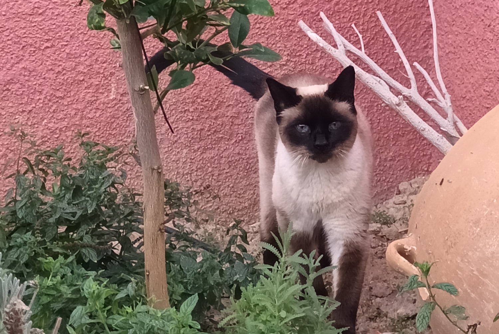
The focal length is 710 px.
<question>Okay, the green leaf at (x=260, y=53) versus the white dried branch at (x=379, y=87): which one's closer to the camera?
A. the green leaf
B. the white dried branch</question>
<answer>A.</answer>
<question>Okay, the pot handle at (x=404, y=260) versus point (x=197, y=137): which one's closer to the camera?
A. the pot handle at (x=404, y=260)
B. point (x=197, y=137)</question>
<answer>A.</answer>
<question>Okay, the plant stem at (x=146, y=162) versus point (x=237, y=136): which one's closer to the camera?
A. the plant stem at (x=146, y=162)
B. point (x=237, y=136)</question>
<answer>A.</answer>
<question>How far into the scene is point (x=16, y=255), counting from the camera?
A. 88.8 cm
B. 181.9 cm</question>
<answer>A.</answer>
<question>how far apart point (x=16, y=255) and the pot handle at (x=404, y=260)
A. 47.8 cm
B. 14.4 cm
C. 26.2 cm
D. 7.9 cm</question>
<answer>A.</answer>
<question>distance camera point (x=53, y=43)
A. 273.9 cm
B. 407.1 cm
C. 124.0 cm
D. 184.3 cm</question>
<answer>C.</answer>
